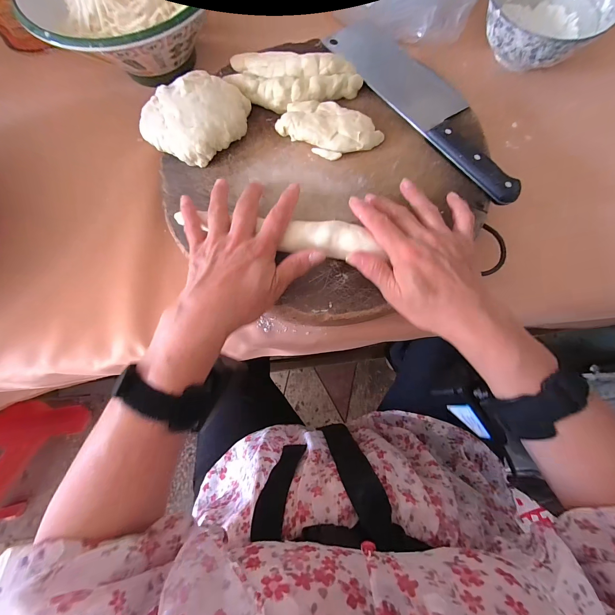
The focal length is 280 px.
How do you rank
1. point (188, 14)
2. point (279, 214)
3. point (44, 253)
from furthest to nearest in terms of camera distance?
point (44, 253), point (188, 14), point (279, 214)

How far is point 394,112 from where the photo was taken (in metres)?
0.33

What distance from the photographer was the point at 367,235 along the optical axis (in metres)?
0.26

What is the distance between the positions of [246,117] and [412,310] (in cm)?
28.1

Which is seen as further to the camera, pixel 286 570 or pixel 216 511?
pixel 216 511

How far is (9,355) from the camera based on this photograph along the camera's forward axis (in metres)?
0.31

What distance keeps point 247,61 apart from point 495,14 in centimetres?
30.5

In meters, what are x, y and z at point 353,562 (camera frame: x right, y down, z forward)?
(0.030, 0.165, 0.184)

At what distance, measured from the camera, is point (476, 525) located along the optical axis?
0.833 feet

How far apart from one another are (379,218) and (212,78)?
24.5cm

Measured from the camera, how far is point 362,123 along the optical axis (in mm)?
303

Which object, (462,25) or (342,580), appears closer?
(342,580)

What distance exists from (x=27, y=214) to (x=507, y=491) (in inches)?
26.84

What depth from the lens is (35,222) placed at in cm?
33.5

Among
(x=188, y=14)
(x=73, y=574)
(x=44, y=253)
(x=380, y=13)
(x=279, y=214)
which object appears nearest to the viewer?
(x=73, y=574)

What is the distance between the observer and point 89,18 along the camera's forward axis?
0.32 metres

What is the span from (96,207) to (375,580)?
0.44m

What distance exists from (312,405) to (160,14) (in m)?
0.93

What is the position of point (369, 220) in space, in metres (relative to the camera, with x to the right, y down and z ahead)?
(0.056, -0.078, 0.256)

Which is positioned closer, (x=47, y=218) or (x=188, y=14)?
(x=188, y=14)

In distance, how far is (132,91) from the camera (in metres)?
0.41

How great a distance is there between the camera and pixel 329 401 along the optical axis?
960mm

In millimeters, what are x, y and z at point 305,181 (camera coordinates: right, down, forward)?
(-2, -135, 307)
